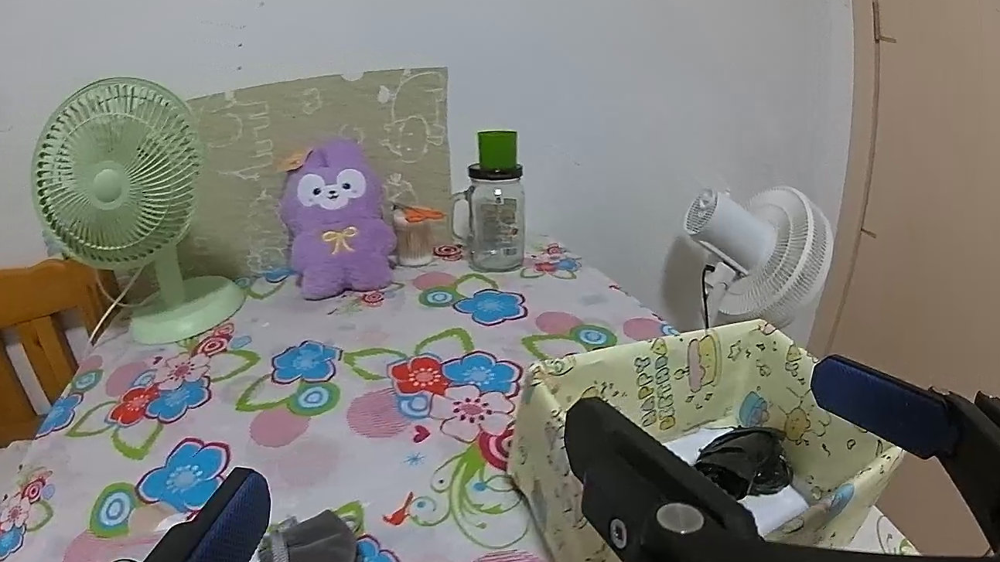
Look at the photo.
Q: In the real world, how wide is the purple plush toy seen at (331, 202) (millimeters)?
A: roughly 127mm
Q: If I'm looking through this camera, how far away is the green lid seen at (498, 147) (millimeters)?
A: roughly 576mm
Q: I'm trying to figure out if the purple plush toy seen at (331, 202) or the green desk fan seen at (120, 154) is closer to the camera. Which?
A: the green desk fan
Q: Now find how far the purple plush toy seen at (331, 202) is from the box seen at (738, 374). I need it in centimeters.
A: roughly 50.0cm
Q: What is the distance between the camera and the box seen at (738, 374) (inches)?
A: roughly 12.3in
